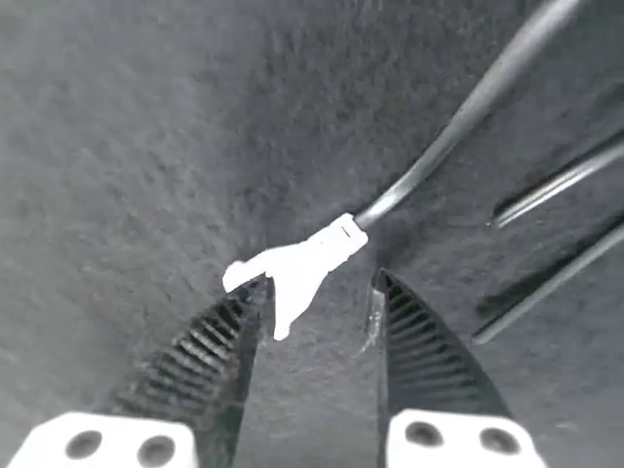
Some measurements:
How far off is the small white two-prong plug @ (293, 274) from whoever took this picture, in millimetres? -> 128 mm
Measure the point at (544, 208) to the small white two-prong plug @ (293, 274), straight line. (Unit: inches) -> 2.8 in
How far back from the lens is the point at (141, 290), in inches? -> 5.5 in
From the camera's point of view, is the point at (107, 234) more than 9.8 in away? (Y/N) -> N
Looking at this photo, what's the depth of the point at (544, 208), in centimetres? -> 12.1 cm
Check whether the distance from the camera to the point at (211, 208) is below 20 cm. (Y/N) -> Y
